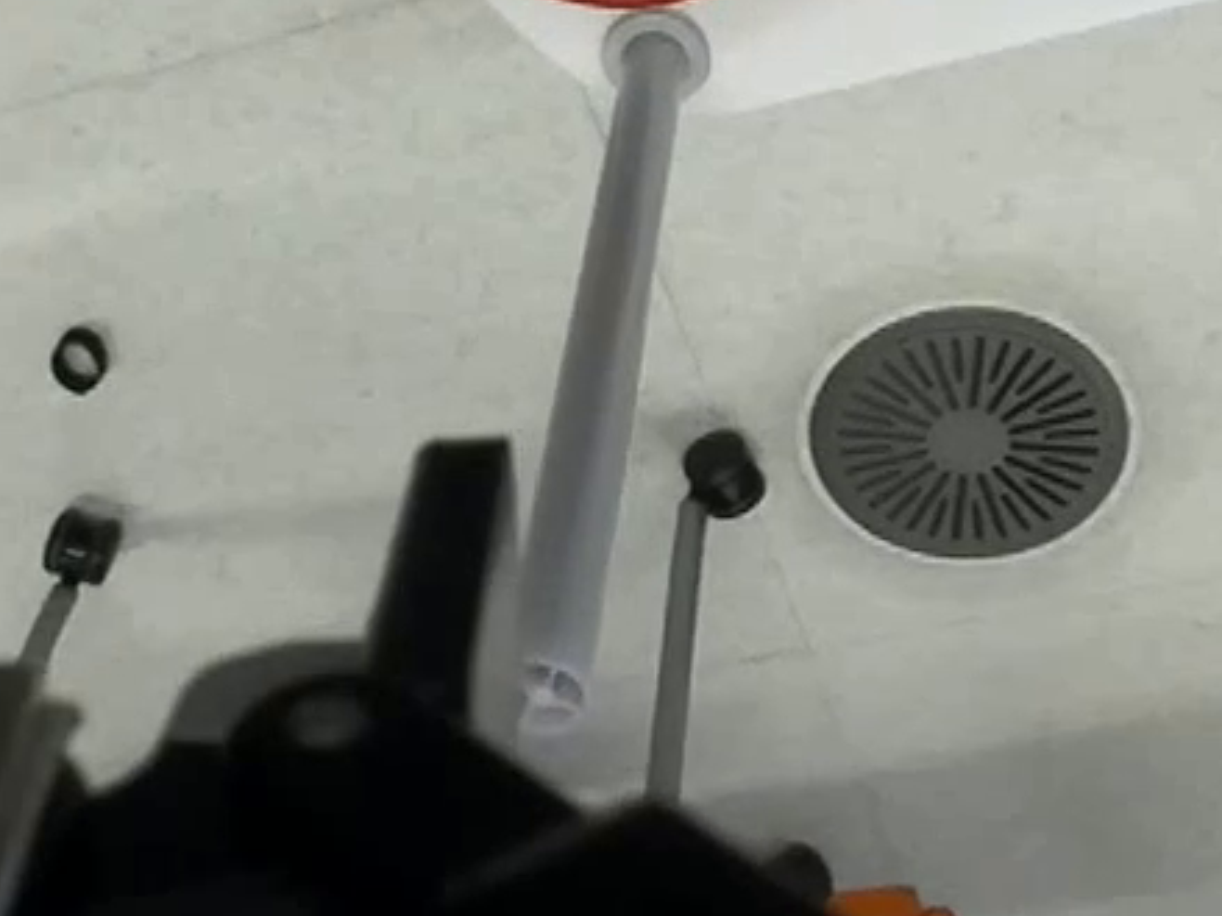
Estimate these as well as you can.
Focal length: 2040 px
Q1. Which side border of the image, left or right, has more space between it and the drain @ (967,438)?
A1. left

Q2. If the camera rolled a full turn around its lens axis, which side of the image would the drain be on, left or right?
A2. right

